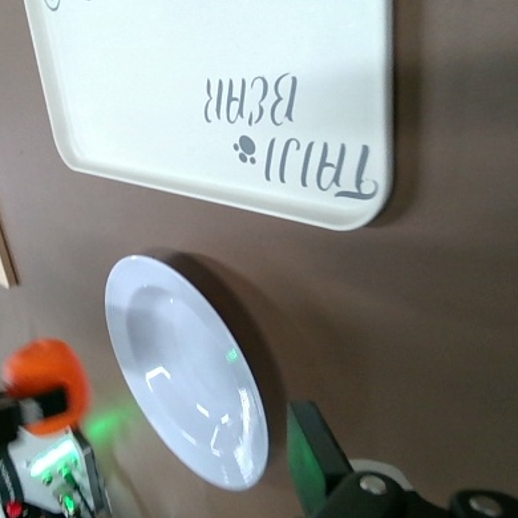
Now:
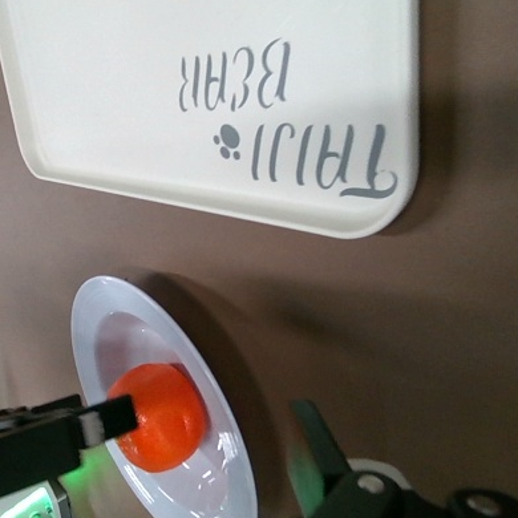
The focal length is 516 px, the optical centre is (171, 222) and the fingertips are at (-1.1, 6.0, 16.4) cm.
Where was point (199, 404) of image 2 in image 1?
[221, 362]
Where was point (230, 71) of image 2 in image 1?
[248, 94]
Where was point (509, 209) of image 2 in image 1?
[456, 210]
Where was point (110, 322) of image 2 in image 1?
[142, 294]
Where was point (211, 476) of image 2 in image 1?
[229, 421]
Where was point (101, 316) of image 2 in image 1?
[133, 290]
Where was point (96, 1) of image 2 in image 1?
[130, 25]
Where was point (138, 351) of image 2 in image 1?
[167, 319]
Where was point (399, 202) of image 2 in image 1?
[379, 203]
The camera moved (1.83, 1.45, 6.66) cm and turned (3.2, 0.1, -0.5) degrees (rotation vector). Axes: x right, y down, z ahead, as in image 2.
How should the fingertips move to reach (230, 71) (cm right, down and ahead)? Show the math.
Same point in image 1: (248, 94)
Lens distortion: small
Corrected for the turn = (248, 94) rotated by (-3.2, -0.1, 0.5) degrees = (247, 125)
Parallax in y = 125 - 71 = 54 px
Pixels from centre = 125 - 222 = -97 px
Depth = (focal length × move down - pixels from centre × move ahead) / parallax = (516 × 1.45 - (-97) × 6.66) / 54 = (748.2 - (-646.02)) / 54 = 1394.22 / 54 = 25.8 cm
Right of the camera = (x - centre x) × depth / focal length = (230 - 171) × 25.8 / 516 = 3.0 cm
Down from the camera = (y - centre y) × depth / focal length = (71 - 222) × 25.8 / 516 = -7.6 cm
Offset = (right, down, depth) - fingertips = (3.0, -7.6, 25.8) - (-1.1, 6.0, 16.4) = (4.1, -13.6, 9.4) cm
If I closed now, would that point be between the fingertips? no
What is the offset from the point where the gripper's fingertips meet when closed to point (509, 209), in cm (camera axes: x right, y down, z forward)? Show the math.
Same point in image 1: (456, 210)
Lens distortion: small
Corrected for the turn = (456, 210) rotated by (-3.2, -0.1, 0.5) degrees = (455, 241)
Parallax in x = 455 - 509 = -54 px
Pixels from centre = 455 - 171 = 284 px
Depth = (focal length × move right - pixels from centre × move ahead) / parallax = (516 × 1.83 - 284 × 6.66) / (-54) = (944.28 - 1891.44) / (-54) = -947.16 / (-54) = 17.5 cm
Right of the camera = (x - centre x) × depth / focal length = (509 - 171) × 17.5 / 516 = 11.5 cm
Down from the camera = (y - centre y) × depth / focal length = (209 - 222) × 17.5 / 516 = -0.4 cm
Offset = (right, down, depth) - fingertips = (11.5, -0.4, 17.5) - (-1.1, 6.0, 16.4) = (12.6, -6.4, 1.1) cm
If I closed now, would that point be between the fingertips? no
